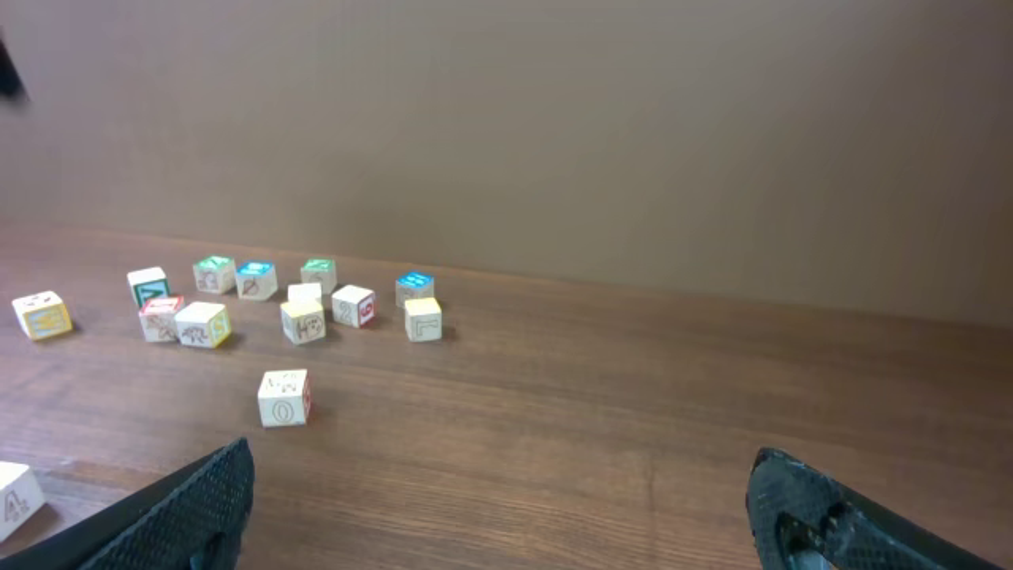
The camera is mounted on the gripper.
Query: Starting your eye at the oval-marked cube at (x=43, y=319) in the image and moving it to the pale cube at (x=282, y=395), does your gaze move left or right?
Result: right
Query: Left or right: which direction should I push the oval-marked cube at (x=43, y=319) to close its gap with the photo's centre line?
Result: right
